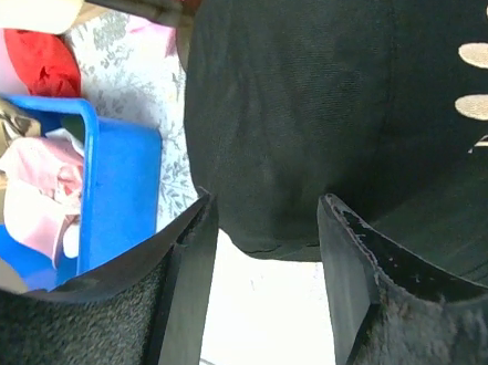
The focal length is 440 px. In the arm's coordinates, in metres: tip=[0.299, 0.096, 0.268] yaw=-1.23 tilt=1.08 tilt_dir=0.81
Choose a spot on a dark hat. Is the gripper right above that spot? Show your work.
Dark hat: at (405, 53)
Where the gripper would land: (294, 192)
Gap right in the image: about 0.043 m
Gap up in the image: about 0.045 m
Image right, in the arm's axes = (cos(yaw), sin(yaw)) = (cos(-1.23), sin(-1.23)) = (0.334, -0.942)
Image up, in the arm's axes = (-sin(yaw), cos(yaw)) = (0.942, 0.334)
Move = gap right * image right + gap up * image up = 0.043 * (0.334, -0.942) + 0.045 * (0.942, 0.334) = (0.057, -0.025) m
Goal = tip + move = (0.299, 0.096) + (0.057, -0.025) = (0.356, 0.071) m
Length of the move = sqrt(0.057^2 + (-0.025)^2) = 0.062 m
Lined up (within 0.02 m)? 0.062 >= 0.02, so no
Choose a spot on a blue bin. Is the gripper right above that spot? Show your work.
Blue bin: at (123, 149)
Where the gripper would land: (294, 192)
Gap right in the image: about -0.398 m
Gap up in the image: about 0.021 m
Image right, in the arm's axes = (cos(yaw), sin(yaw)) = (cos(-1.23), sin(-1.23)) = (0.334, -0.942)
Image up, in the arm's axes = (-sin(yaw), cos(yaw)) = (0.942, 0.334)
Move = gap right * image right + gap up * image up = -0.398 * (0.334, -0.942) + 0.021 * (0.942, 0.334) = (-0.113, 0.382) m
Goal = tip + move = (0.299, 0.096) + (-0.113, 0.382) = (0.186, 0.478) m
Length of the move = sqrt((-0.113)^2 + 0.382^2) = 0.398 m
Lined up (within 0.02 m)? 0.398 >= 0.02, so no
